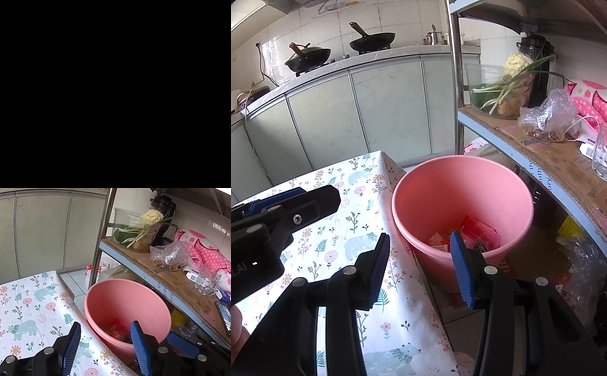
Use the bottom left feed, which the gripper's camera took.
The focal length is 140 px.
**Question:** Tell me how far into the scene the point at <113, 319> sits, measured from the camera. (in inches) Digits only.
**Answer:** 17.5

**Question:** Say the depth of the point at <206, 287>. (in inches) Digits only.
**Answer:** 15.2

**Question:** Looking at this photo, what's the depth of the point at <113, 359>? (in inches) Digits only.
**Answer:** 8.0

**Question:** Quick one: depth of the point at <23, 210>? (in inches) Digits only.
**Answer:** 24.6

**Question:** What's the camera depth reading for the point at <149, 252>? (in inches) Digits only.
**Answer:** 22.8

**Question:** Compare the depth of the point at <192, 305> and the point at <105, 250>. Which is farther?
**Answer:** point at <105, 250>

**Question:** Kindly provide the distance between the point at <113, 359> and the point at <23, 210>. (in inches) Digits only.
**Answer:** 36.6

